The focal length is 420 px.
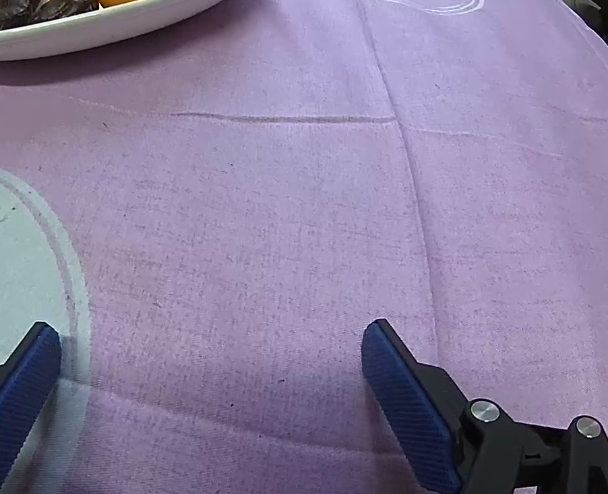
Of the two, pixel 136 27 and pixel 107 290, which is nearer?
pixel 107 290

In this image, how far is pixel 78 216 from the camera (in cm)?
13.2

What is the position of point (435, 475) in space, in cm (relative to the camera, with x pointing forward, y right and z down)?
(7.2, 2.9, 4.6)

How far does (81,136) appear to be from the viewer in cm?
15.4

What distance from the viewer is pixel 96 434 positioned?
9.6cm

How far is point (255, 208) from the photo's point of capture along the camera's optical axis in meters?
0.146

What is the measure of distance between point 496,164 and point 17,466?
214mm

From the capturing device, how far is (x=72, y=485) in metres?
0.087

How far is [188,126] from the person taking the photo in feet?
0.540

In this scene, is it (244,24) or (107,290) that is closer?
(107,290)

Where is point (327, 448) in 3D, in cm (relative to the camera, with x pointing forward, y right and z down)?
(10.5, 0.9, 5.5)

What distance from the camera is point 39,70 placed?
0.574 ft

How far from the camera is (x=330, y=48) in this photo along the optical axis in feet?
0.694

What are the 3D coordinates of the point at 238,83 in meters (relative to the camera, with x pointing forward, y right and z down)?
(0.185, -0.029, -0.078)

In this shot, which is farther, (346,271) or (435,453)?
(346,271)

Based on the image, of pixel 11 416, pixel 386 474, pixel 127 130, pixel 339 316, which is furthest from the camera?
pixel 127 130

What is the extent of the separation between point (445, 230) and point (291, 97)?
0.092 metres

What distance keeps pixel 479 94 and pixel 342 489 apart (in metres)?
0.198

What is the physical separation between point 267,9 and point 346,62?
0.072m

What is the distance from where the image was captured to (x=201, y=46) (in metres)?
0.199

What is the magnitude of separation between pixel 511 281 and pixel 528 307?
0.012 metres

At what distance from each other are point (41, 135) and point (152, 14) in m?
0.080

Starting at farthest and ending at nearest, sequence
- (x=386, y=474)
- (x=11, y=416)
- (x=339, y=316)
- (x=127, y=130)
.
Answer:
(x=127, y=130) → (x=339, y=316) → (x=386, y=474) → (x=11, y=416)
